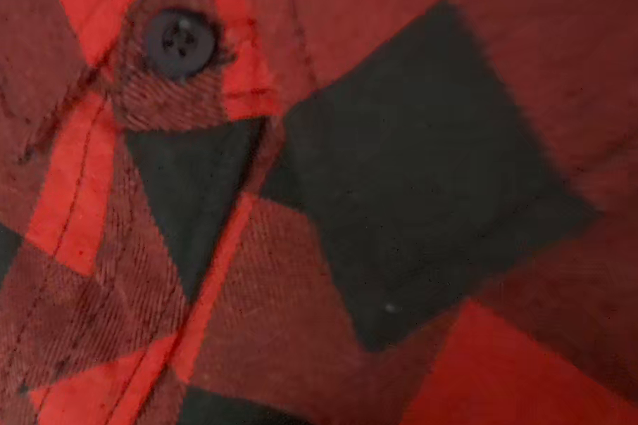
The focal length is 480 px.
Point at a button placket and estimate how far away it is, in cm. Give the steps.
Pixel: (178, 43)
Edge pixels: (144, 33), (215, 57)
Apparent span = √((215 - 144)² + (57 - 33)²) = 75 px
Physical span ≈ 1.3 cm
Depth = focal length · physical span / apparent span = 480 · 1.3 / 75 = 8.3 cm
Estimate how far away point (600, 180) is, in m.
0.065
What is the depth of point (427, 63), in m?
0.069
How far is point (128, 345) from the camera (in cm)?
9.5
